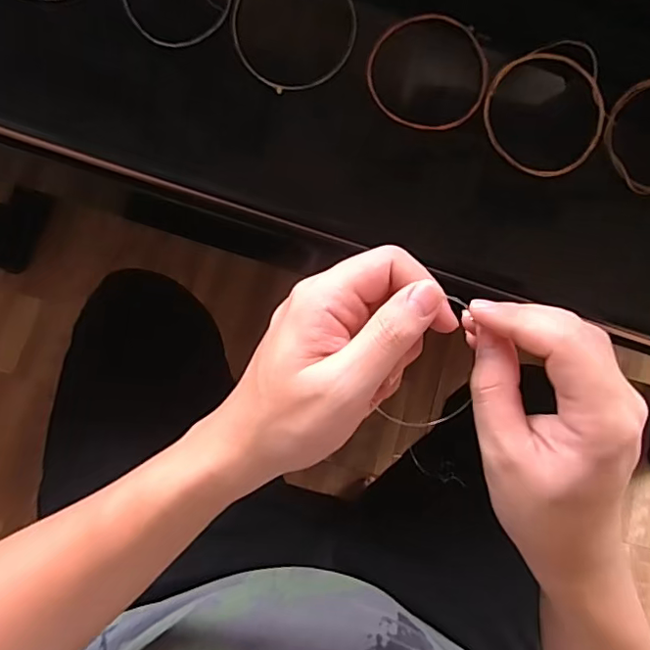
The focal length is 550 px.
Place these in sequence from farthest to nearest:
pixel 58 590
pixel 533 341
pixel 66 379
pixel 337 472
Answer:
pixel 337 472 → pixel 66 379 → pixel 58 590 → pixel 533 341

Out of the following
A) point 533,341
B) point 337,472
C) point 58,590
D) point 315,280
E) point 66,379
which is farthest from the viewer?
point 337,472

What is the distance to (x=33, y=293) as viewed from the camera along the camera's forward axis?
1.105 metres

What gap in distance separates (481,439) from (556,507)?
39mm

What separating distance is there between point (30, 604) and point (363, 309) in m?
0.199

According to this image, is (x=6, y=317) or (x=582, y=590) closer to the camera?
(x=582, y=590)

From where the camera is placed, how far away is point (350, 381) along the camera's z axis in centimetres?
21.9

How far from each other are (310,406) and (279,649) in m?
0.201

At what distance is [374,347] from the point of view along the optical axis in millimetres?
218

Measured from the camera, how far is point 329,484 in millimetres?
1069

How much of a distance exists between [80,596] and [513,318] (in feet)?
0.768

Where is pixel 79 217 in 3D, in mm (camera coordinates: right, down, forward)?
(-473, -209, 1099)

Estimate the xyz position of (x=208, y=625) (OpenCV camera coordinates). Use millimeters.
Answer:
(-71, 186, 349)

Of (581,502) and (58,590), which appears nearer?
(581,502)

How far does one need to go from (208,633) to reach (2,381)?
3.023ft

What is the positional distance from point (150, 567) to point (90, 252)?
954 millimetres

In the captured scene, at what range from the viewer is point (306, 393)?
22.0 cm

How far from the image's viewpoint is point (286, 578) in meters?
0.416

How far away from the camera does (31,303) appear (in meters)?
1.103

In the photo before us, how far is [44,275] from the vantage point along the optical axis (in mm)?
1109

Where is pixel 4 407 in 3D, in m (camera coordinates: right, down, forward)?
(-0.599, 0.155, 1.081)

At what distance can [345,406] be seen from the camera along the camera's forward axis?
0.221 metres

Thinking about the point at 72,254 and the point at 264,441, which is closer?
the point at 264,441
